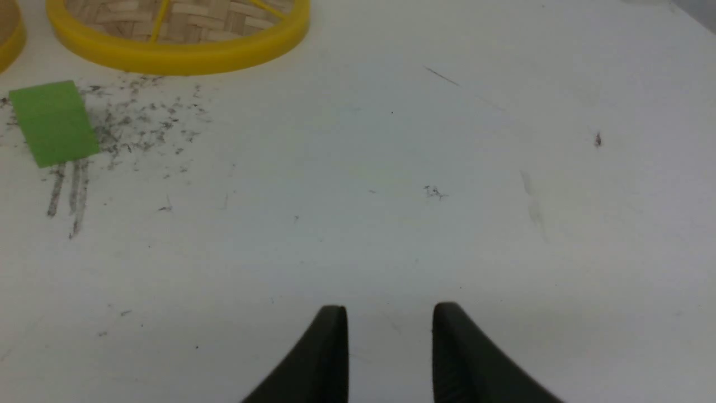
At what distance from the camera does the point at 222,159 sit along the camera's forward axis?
1.054 ft

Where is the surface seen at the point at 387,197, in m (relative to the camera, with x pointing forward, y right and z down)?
(0.309, 0.012, -0.008)

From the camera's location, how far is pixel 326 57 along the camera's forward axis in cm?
42.6

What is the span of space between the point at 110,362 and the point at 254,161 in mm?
147

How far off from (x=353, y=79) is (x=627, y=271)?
0.790ft

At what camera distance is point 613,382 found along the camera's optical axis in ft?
0.767

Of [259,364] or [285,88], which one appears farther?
[285,88]

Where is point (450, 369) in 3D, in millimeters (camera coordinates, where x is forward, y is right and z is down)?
(97, 16, 30)

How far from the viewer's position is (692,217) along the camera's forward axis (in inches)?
12.65

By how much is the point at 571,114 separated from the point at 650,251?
0.462 ft

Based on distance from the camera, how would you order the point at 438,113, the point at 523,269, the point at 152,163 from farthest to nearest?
1. the point at 438,113
2. the point at 152,163
3. the point at 523,269

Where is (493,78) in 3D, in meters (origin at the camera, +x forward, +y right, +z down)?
(0.426, 0.105, -0.111)

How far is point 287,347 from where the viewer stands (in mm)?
231

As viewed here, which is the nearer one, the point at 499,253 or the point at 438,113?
the point at 499,253

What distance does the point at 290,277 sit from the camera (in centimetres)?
26.0

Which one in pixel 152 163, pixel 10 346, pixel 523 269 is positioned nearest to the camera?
pixel 10 346

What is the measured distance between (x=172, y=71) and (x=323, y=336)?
0.341m

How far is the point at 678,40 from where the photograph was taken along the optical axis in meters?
0.518

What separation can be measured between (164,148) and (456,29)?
0.301 meters

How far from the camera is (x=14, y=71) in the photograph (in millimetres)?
371

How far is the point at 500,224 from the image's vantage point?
0.301 m

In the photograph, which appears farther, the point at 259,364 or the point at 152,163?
the point at 152,163
